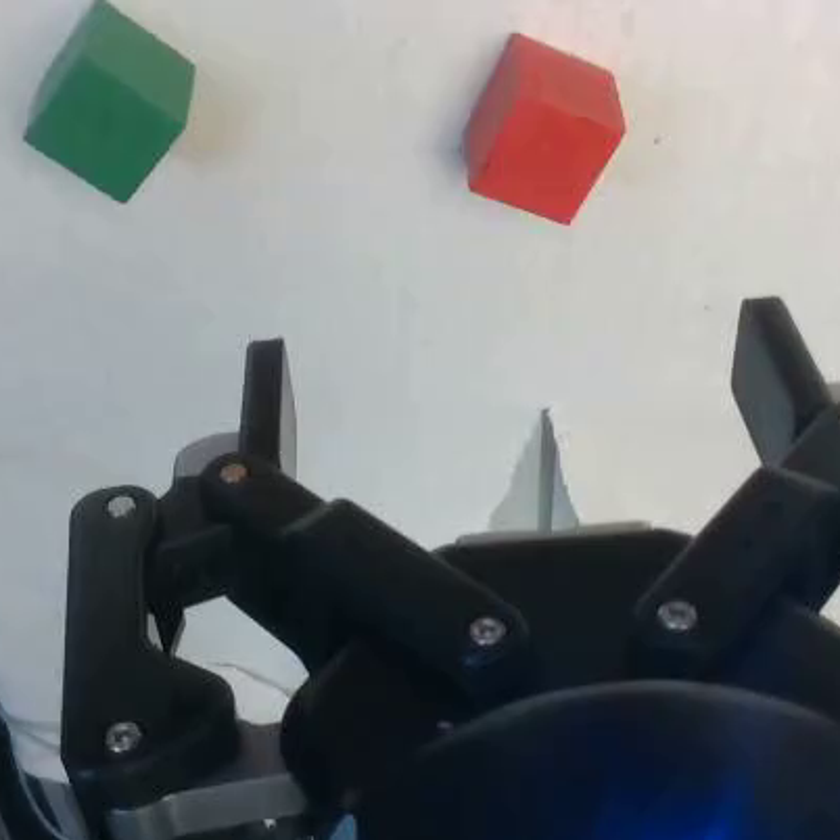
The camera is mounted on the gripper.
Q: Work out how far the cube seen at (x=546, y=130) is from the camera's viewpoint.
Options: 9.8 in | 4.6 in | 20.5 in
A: 20.5 in
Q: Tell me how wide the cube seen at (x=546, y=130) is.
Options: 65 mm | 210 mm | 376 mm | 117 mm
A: 65 mm
